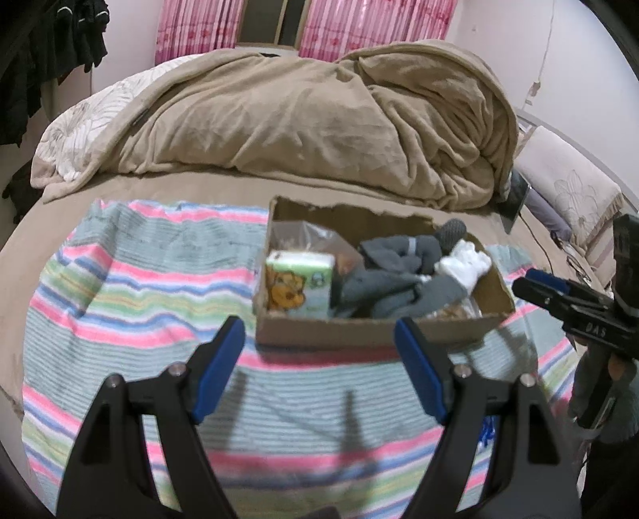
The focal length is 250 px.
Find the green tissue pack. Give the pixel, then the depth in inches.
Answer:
(300, 286), 7 in
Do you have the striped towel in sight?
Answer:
Yes.
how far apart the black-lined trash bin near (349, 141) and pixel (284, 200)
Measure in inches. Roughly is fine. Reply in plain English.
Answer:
I don't see any black-lined trash bin in this image.
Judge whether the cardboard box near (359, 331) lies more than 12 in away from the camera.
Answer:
No.
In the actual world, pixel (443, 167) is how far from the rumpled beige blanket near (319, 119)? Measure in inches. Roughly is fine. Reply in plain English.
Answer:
The Euclidean distance from pixel (443, 167) to the rumpled beige blanket near (319, 119) measures 12 in.
